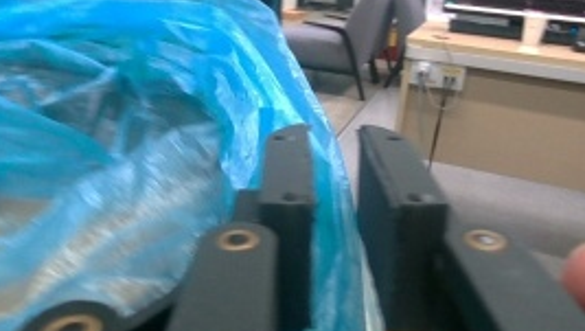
Measured from the camera, the spot at (x=338, y=117) is 3.02 m away.
Along the camera's viewing axis, the spot at (x=531, y=204) is 2.10 m out.
Looking through the camera, the spot at (x=399, y=40) is about 3.71 m away.
The distance between the lens and the spot at (x=454, y=163) is 1.59 m.
The distance between the lens and the spot at (x=572, y=123) is 1.43 m.
